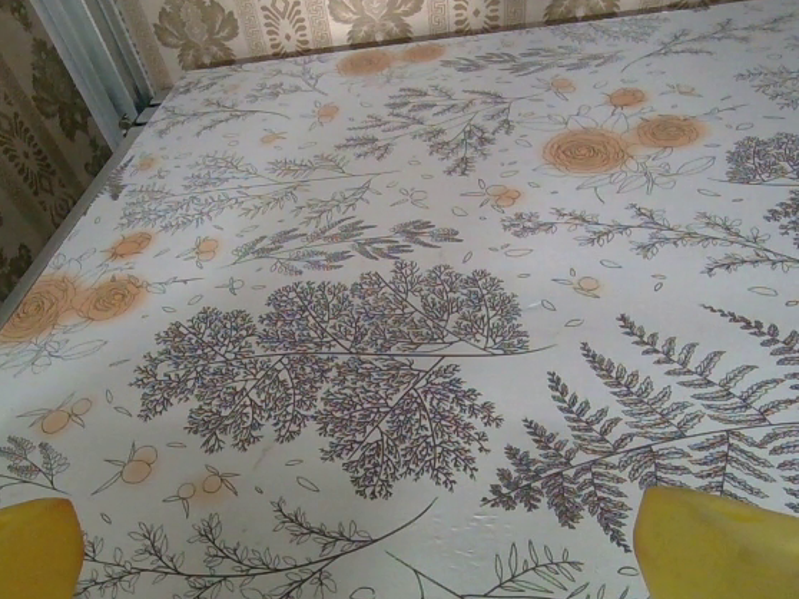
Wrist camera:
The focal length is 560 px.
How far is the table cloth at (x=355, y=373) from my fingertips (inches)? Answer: 4.6
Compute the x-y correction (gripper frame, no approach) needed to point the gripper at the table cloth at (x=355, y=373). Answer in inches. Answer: 0.1 right; 1.5 down
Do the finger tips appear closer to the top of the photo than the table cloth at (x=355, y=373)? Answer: no
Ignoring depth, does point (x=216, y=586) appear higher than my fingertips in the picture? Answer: no
